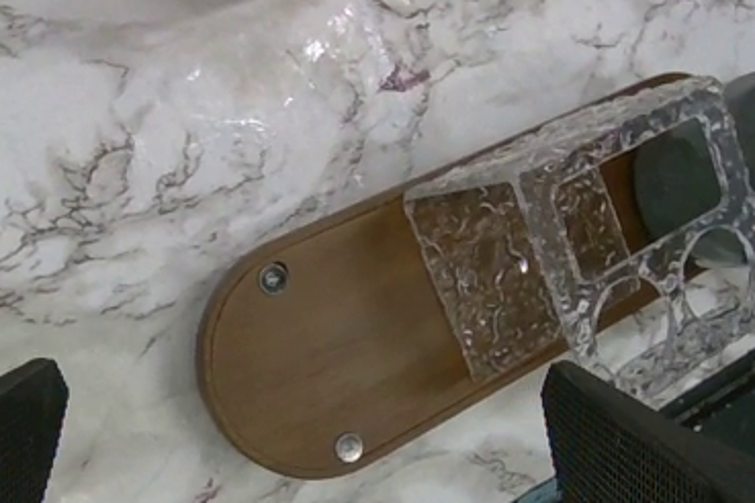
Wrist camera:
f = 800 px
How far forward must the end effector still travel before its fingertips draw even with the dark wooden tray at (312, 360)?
approximately 10 cm

